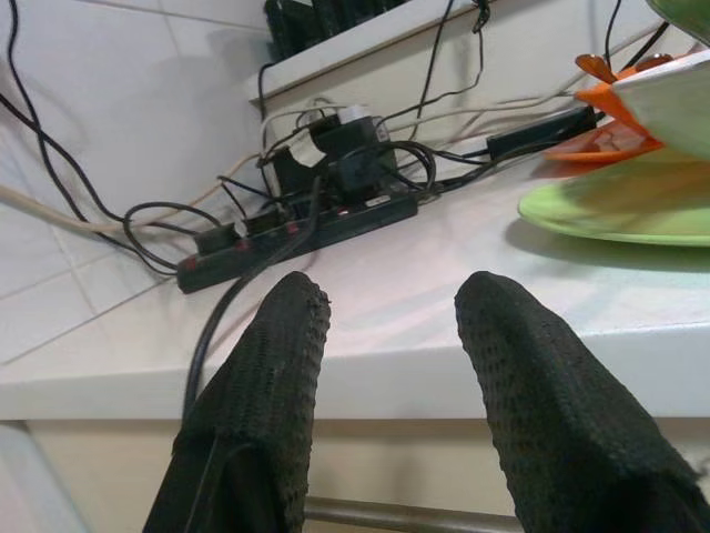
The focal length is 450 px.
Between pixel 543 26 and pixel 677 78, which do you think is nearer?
pixel 677 78

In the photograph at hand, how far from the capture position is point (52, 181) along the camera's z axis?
475 mm

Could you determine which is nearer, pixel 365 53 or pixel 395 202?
pixel 395 202

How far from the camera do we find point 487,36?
0.624 meters

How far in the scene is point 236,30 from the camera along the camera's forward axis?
0.796 metres

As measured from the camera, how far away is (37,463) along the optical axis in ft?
1.356

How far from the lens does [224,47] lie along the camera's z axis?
75.9 cm

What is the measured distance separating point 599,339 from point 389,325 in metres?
0.096

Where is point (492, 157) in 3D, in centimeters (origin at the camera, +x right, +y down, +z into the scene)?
(18.6, -15.6, 62.4)

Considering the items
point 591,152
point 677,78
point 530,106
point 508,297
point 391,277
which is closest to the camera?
point 508,297

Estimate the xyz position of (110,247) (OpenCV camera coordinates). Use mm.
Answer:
(-291, -26, 522)

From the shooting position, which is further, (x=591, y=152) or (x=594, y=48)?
(x=594, y=48)

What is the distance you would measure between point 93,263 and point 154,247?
8.2cm

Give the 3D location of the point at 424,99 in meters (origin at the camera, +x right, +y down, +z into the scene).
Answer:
(0.101, -0.262, 0.690)

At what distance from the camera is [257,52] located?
32.97 inches

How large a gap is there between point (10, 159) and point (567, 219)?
508 mm

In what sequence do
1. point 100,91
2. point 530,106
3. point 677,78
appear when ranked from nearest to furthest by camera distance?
point 677,78, point 100,91, point 530,106

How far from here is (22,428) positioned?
1.348 ft

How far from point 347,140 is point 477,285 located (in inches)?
23.08

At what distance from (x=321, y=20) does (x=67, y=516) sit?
756mm

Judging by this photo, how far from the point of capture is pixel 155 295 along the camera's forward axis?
0.508 meters

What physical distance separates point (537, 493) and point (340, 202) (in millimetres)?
424

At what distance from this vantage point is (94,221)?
508 mm
